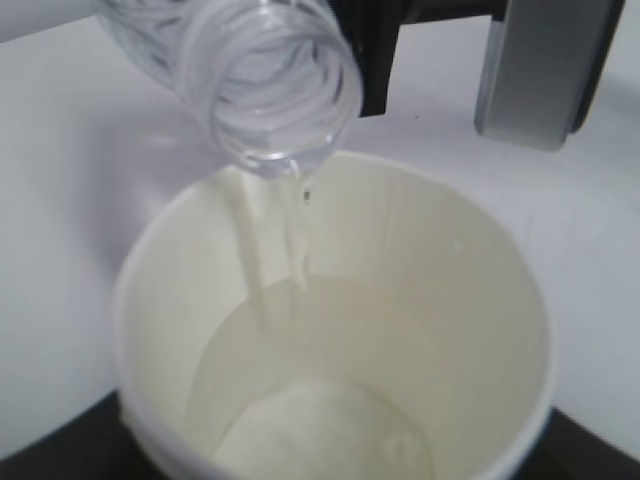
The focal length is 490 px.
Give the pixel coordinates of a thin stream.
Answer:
[297, 235]

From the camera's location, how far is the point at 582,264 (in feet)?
0.80

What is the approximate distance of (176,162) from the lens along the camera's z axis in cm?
28.1

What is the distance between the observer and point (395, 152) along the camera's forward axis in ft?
0.98

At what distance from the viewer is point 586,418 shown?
0.620ft

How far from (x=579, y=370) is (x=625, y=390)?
1.8cm

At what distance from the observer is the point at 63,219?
245 mm

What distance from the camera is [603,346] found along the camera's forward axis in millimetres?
213

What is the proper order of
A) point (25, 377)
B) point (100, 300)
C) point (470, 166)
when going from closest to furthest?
point (25, 377) < point (100, 300) < point (470, 166)

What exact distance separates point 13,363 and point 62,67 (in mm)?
231

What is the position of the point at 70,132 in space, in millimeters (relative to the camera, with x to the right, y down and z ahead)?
(-148, -54, 294)

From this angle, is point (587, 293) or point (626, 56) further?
point (626, 56)

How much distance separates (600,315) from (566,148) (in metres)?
0.13

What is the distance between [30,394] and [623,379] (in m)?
0.23

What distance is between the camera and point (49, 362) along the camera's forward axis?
19.2 cm

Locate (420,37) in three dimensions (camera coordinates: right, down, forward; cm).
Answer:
(8.3, -15.5, 41.2)

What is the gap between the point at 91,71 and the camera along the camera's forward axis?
0.34 m

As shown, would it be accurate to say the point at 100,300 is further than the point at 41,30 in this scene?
No
